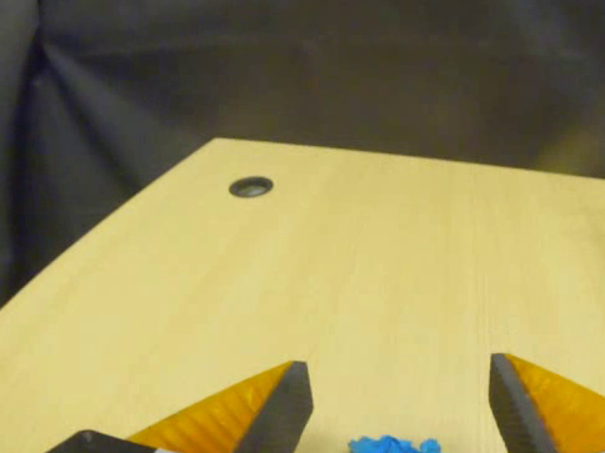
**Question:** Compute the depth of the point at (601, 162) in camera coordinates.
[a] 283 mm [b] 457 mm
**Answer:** b

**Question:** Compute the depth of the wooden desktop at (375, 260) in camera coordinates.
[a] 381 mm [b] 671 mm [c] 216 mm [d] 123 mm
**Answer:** a

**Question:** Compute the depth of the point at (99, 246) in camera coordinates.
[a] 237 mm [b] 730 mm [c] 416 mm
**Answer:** c

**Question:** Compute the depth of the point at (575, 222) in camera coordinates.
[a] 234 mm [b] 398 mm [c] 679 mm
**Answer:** b

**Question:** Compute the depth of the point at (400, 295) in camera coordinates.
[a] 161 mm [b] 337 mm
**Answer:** b

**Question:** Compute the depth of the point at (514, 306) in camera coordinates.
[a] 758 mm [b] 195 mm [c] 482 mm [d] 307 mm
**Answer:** d

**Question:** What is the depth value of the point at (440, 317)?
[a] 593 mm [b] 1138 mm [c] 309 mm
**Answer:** c

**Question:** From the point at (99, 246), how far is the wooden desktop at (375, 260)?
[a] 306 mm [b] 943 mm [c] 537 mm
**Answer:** a

